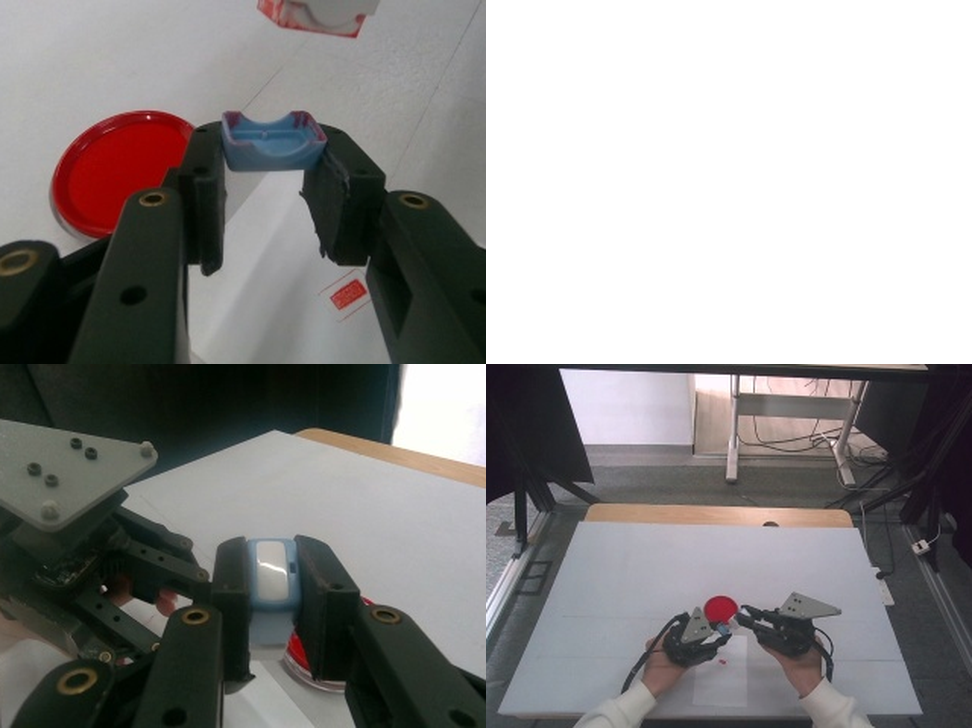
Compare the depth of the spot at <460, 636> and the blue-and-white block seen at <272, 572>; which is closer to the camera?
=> Pretty sure it's the blue-and-white block seen at <272, 572>.
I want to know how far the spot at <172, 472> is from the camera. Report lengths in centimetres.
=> Looks like 53.2 cm.
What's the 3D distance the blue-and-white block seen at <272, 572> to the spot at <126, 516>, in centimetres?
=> Roughly 11.7 cm in a straight line.
